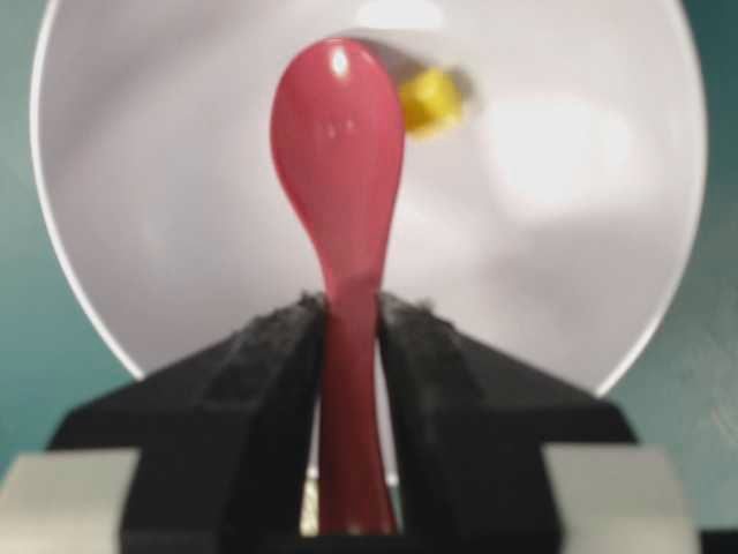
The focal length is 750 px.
Question: What distance separates the spot at (341, 489) from the camera (cm)?
Answer: 14.6 cm

Question: Check whether the distance from the camera to the bowl at pixel (554, 242) is below 9 cm.
Answer: No

Question: Camera-to-block range (cm)?
Answer: 20.4 cm

Question: Which is the far one, the spot at (735, 224) or the spot at (339, 390)?
Answer: The spot at (735, 224)

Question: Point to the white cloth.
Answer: This photo doesn't show any white cloth.

